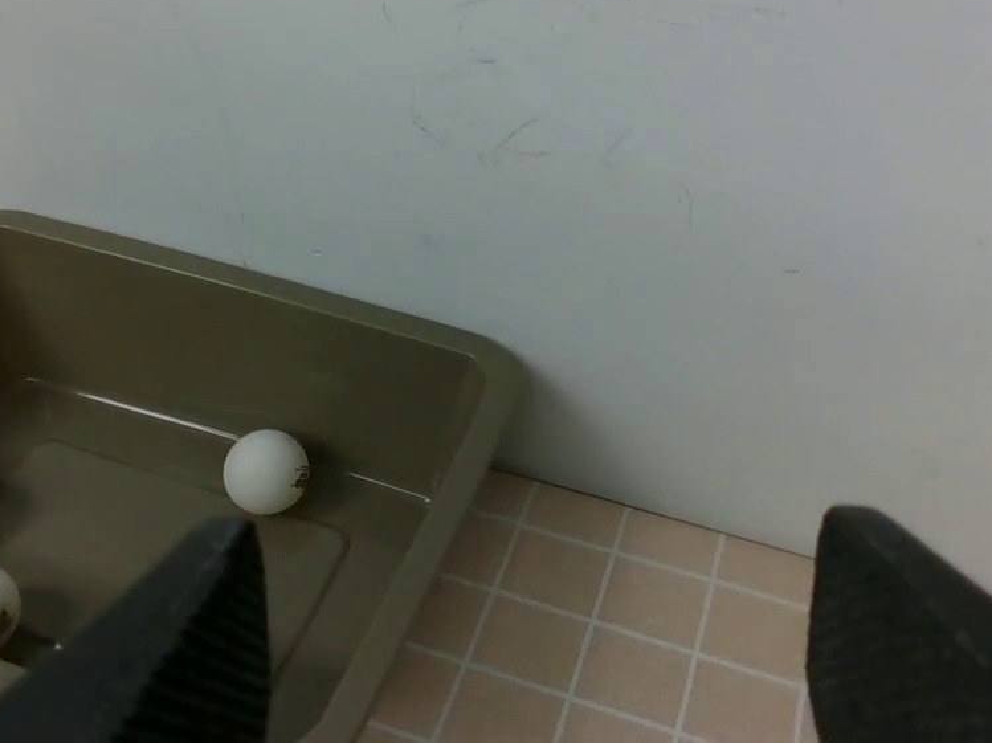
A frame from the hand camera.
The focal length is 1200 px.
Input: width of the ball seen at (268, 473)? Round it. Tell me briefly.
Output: It's about 4 centimeters across.
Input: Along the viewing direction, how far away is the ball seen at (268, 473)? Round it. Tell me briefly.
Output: Approximately 56 centimeters.
